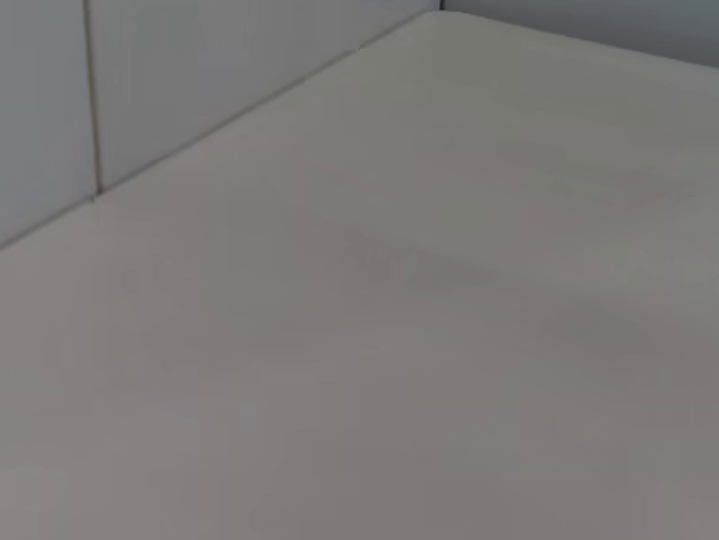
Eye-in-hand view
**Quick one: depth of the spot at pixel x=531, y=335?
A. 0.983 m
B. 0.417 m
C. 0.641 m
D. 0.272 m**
B.

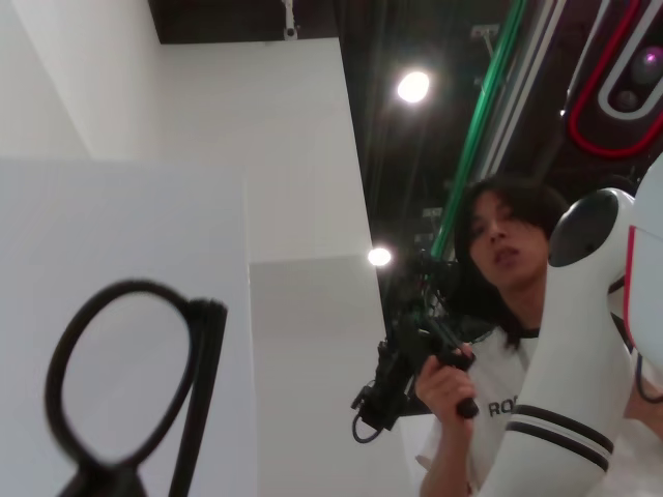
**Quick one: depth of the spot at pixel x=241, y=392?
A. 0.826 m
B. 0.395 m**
A.

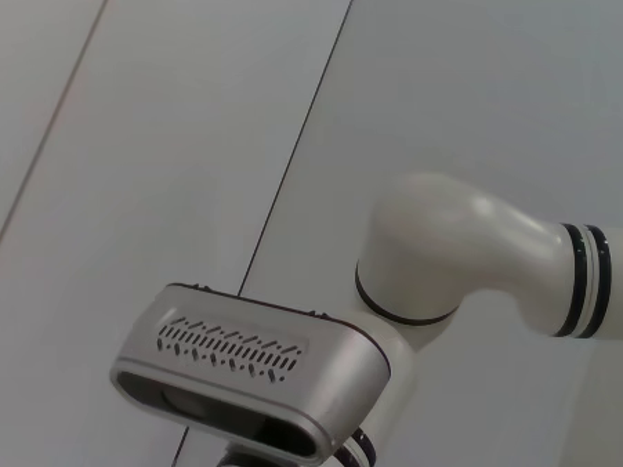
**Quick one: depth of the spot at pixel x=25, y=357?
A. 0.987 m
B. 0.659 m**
B.

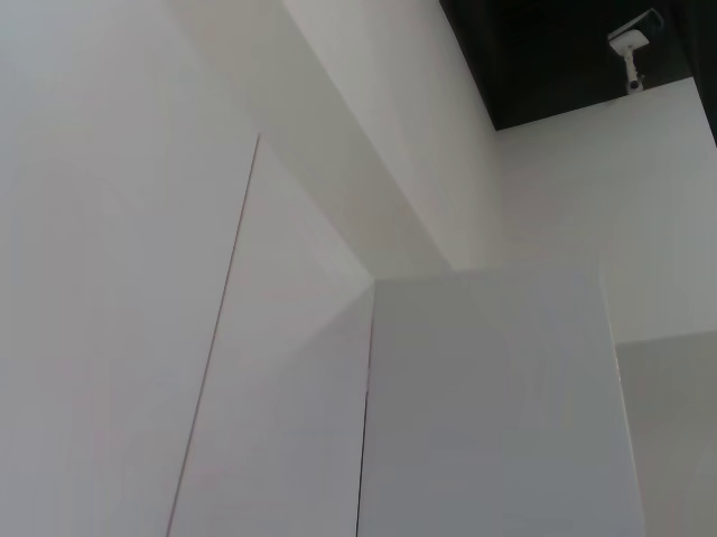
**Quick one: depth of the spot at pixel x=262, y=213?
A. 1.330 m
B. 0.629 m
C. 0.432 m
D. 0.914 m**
D.

